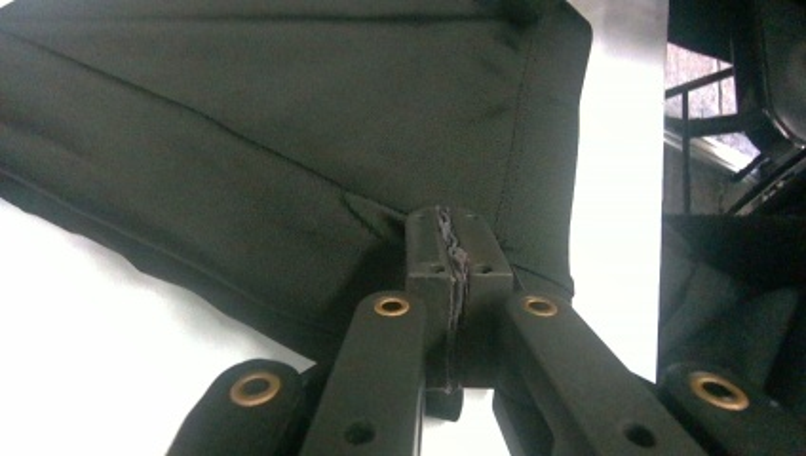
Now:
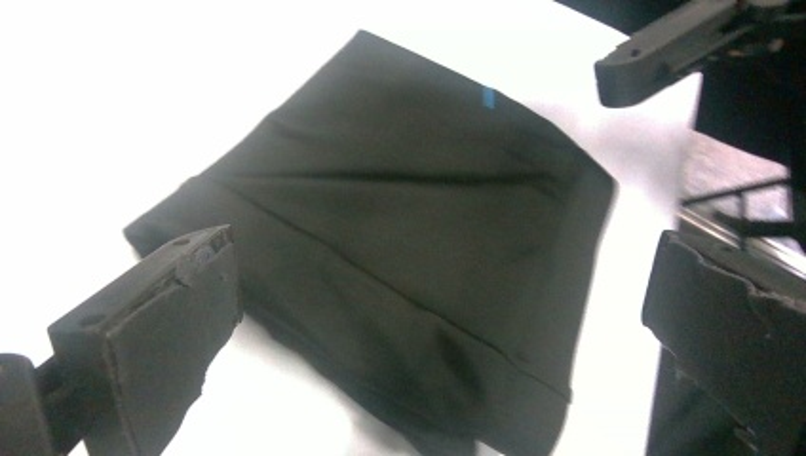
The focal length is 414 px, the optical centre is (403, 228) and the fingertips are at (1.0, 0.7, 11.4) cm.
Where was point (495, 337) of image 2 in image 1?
[463, 223]
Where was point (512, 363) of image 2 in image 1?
[493, 254]
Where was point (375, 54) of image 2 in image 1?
out of view
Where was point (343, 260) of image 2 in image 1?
[228, 133]
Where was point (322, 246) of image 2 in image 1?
[190, 114]
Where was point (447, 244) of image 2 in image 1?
[381, 106]
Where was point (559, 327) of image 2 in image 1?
[545, 207]
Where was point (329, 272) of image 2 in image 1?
[207, 152]
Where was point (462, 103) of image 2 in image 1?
out of view
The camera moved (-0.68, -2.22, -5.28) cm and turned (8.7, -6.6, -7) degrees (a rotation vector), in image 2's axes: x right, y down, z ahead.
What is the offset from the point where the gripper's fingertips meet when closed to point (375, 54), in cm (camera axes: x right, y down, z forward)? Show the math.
Same point in image 1: out of view, so can't triangulate
Depth ≈ 27.5 cm
Right of the camera = (x − centre x) × depth ÷ focal length = (375 − 403) × 27.5 ÷ 414 = -1.9 cm
Down from the camera = (y − centre y) × depth ÷ focal length = (54 − 228) × 27.5 ÷ 414 = -11.6 cm
From the fingertips = (right, down, depth) − fingertips = (-1.9, -11.6, 27.5) − (1.0, 0.7, 11.4) = (-2.9, -12.3, 16.1) cm
Is that point where the fingertips would close? no
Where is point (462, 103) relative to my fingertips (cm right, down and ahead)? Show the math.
Same point in image 1: out of view, so can't triangulate
Depth ≈ 26.0 cm
Right of the camera = (x − centre x) × depth ÷ focal length = (462 − 403) × 26.0 ÷ 414 = 3.7 cm
Down from the camera = (y − centre y) × depth ÷ focal length = (103 − 228) × 26.0 ÷ 414 = -7.9 cm
From the fingertips = (right, down, depth) − fingertips = (3.7, -7.9, 26.0) − (1.0, 0.7, 11.4) = (2.7, -8.6, 14.6) cm
Is that point where the fingertips would close? no
